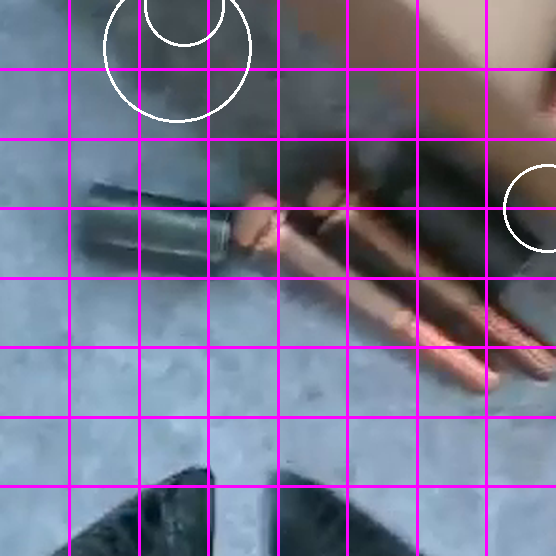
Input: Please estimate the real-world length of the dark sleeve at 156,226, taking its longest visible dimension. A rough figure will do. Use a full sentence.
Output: The real-world length of the dark sleeve at 156,226 comes to approximately 4 centimeters.
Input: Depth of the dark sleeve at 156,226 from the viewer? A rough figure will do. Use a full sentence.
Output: In this image, the depth of the dark sleeve at 156,226 is roughly 21 centimeters.
